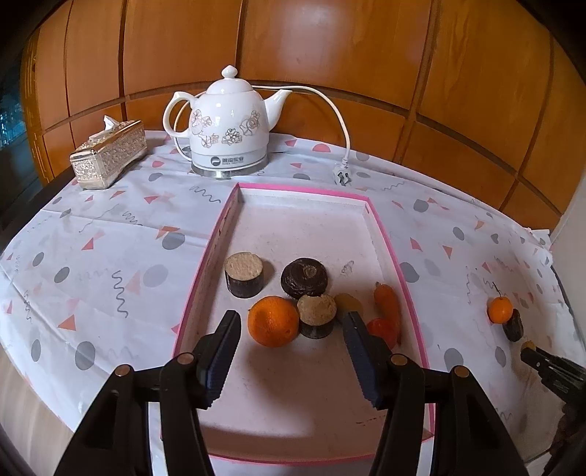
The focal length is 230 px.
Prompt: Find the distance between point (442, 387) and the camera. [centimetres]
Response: 6.0

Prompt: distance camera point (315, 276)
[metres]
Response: 0.199

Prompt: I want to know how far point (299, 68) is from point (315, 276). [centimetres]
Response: 42.7

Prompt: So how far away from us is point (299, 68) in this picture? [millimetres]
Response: 344

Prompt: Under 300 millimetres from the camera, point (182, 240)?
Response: Yep.

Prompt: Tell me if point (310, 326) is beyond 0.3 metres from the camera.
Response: Nope.

